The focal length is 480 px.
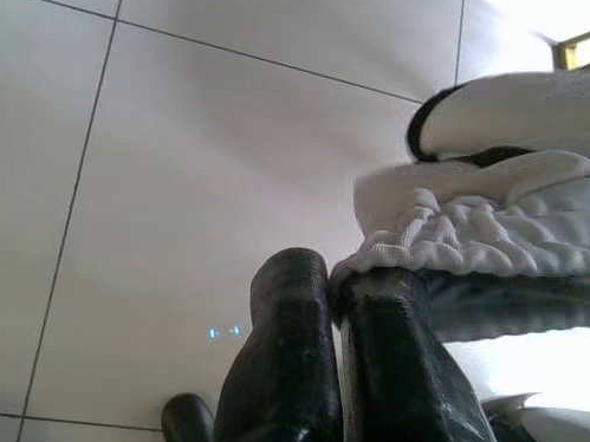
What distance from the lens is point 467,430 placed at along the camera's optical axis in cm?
6.1

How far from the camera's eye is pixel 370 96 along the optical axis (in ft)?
2.642

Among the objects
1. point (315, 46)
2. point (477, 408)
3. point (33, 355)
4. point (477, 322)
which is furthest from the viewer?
point (315, 46)

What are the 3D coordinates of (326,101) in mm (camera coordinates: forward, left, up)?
(789, -51, 195)

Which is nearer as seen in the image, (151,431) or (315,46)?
(151,431)

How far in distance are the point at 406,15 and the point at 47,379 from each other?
78.3 cm

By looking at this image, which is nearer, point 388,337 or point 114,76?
point 388,337

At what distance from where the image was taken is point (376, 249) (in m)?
0.092

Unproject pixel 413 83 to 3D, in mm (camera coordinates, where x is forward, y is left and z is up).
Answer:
(822, -199, 233)

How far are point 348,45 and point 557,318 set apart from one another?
0.775 m

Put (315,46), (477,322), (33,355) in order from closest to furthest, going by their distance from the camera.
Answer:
1. (477,322)
2. (33,355)
3. (315,46)

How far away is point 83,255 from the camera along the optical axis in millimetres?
625

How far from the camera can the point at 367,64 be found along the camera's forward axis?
81.1cm

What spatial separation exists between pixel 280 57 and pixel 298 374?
2.542ft

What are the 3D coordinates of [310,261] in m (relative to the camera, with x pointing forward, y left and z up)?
(0.091, -0.003, -0.008)

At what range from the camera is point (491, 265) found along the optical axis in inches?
3.71

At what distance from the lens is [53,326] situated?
0.597 metres

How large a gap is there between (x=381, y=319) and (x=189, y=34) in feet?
2.461

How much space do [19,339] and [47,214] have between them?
162mm

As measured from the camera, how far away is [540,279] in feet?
0.320

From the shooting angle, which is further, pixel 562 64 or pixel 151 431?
pixel 562 64

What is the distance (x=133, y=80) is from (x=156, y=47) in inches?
2.60

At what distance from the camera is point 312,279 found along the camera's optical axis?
0.084 m
